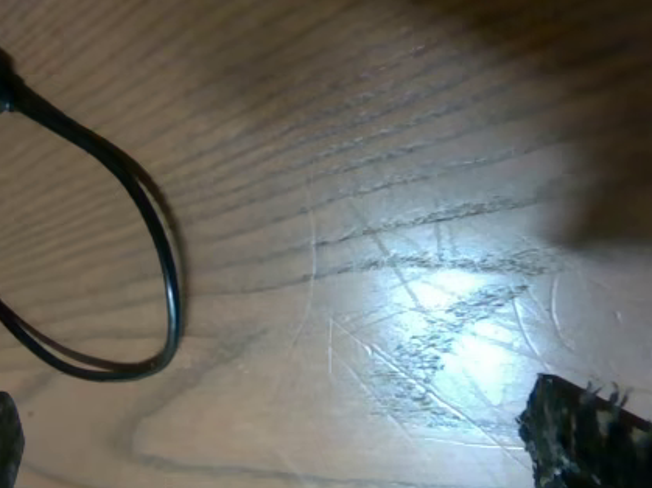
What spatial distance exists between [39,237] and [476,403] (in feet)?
0.537

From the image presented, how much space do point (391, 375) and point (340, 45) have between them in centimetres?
9.4

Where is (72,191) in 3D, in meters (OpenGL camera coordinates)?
(-0.089, 0.019, -0.168)

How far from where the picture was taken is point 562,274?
0.127m

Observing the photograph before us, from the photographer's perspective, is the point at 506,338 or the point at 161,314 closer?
the point at 506,338

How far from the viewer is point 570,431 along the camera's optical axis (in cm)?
8.6

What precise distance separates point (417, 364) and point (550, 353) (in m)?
0.034

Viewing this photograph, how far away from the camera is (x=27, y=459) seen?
0.251 meters

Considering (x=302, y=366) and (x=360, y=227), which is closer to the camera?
(x=360, y=227)

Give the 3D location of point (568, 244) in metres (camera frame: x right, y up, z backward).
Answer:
(0.055, 0.000, -0.124)

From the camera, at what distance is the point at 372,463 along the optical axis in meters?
0.169

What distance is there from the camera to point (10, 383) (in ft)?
0.752

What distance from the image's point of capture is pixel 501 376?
0.142 m

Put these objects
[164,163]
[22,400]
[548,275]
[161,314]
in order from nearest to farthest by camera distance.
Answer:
[548,275], [164,163], [161,314], [22,400]

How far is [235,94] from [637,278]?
106 millimetres

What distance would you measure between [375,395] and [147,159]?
0.102 m

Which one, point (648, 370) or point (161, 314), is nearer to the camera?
point (648, 370)

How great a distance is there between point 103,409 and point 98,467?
41 millimetres

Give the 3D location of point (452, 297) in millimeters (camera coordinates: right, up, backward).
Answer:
(33, -14, -138)

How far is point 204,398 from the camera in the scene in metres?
0.185

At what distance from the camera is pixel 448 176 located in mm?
127

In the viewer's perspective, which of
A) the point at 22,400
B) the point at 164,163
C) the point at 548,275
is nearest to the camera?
the point at 548,275

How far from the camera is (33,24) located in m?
0.147
